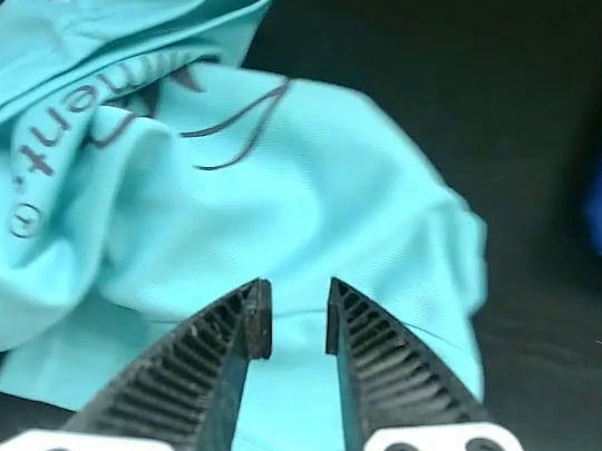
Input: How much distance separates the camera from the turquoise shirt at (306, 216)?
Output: 206 mm
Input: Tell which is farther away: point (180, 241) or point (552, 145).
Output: point (552, 145)
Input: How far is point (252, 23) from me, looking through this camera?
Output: 220 mm
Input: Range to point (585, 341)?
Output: 212 mm
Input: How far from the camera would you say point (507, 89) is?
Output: 229 mm
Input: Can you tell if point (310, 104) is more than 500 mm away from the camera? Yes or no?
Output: no
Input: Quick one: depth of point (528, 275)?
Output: 216 mm
